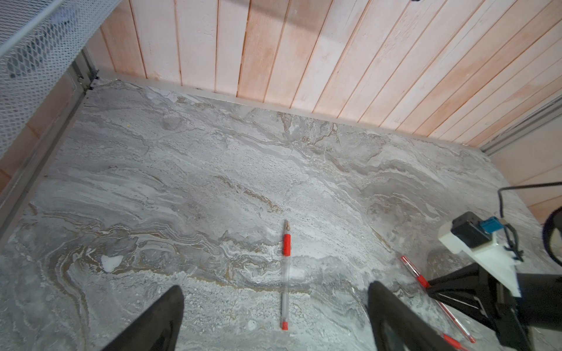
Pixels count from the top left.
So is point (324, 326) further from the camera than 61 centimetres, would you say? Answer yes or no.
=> no
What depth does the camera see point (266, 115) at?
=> 43 centimetres
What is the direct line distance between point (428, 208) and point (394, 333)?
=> 46 centimetres
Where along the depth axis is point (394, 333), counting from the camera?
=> 8 centimetres
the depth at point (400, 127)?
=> 59 centimetres
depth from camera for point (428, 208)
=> 43 centimetres
